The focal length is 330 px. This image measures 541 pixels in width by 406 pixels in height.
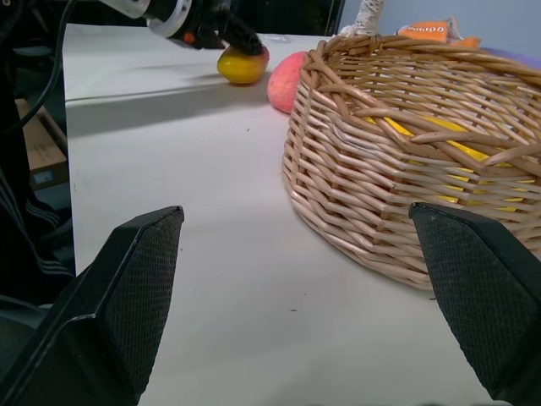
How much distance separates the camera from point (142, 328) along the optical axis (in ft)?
0.228

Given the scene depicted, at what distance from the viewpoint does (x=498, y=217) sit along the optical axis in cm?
16.4

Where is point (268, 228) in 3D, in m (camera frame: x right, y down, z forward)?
(0.001, 0.018, 0.227)

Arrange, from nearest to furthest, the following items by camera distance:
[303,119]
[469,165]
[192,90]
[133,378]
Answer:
[133,378]
[469,165]
[303,119]
[192,90]

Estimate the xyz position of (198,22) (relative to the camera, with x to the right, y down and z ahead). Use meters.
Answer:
(-0.074, -0.194, 0.354)

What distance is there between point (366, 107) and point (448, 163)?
48mm

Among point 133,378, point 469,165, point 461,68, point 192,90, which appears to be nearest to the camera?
point 133,378

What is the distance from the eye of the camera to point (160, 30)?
345mm

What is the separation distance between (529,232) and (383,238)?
77mm

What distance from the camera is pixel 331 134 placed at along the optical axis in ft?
0.623

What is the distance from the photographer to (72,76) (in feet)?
1.312

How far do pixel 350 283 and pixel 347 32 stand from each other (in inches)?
8.30

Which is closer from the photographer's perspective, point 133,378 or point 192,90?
point 133,378

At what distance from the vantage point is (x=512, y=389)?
2.48 inches

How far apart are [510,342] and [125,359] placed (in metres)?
0.073

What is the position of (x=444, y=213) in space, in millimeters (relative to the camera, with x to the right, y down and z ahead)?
(46, 3, 86)

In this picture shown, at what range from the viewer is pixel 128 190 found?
9.50 inches

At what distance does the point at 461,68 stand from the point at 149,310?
32.2 cm

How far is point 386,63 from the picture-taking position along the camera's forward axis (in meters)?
0.298

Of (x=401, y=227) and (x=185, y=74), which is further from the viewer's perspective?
(x=185, y=74)

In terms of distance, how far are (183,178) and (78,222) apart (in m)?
0.082

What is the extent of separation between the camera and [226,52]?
0.403 m

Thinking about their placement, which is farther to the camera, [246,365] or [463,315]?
[246,365]
